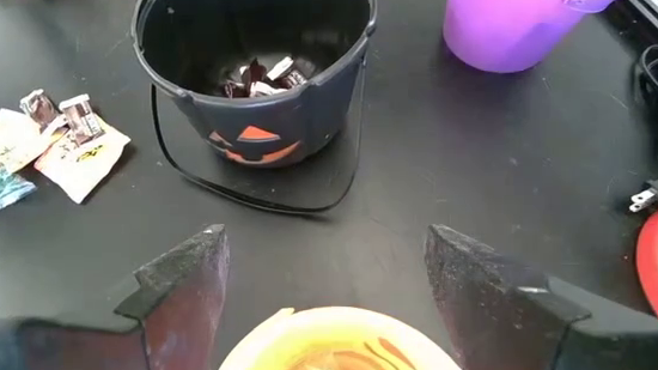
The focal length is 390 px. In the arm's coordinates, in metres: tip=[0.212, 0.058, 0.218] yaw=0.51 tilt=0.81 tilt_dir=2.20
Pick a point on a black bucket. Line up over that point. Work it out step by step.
Black bucket: at (255, 62)
Where the gripper would land: (337, 300)
Error right in the picture ≈ -0.073 m
Error up in the picture ≈ 0.248 m
Picture right, in the arm's axes = (cos(yaw), sin(yaw)) = (cos(0.51), sin(0.51)) = (0.873, 0.488)
Picture up, in the arm's axes = (-sin(yaw), cos(yaw)) = (-0.488, 0.873)
Move = error right × picture right + error up × picture up = -0.073 × (0.873, 0.488) + 0.248 × (-0.488, 0.873) = (-0.185, 0.181) m
Target = tip + move = (0.212, 0.058) + (-0.185, 0.181) = (0.027, 0.239) m
Distance to move = √((-0.185)² + 0.181²) = 0.259 m
Lined up before moving (within 0.02 m)? 0.259 ≥ 0.02, so no
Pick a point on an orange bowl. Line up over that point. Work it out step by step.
Orange bowl: at (328, 355)
Where the gripper would land: (337, 300)
Error right in the picture ≈ -0.010 m
Error up in the picture ≈ -0.026 m
Picture right, in the arm's axes = (cos(yaw), sin(yaw)) = (cos(0.51), sin(0.51)) = (0.873, 0.488)
Picture up, in the arm's axes = (-sin(yaw), cos(yaw)) = (-0.488, 0.873)
Move = error right × picture right + error up × picture up = -0.010 × (0.873, 0.488) + (-0.026) × (-0.488, 0.873) = (0.004, -0.028) m
Target = tip + move = (0.212, 0.058) + (0.004, -0.028) = (0.216, 0.030) m
Distance to move = √(0.004² + (-0.028)²) = 0.028 m
Lined up before moving (within 0.02 m)? 0.028 ≥ 0.02, so no
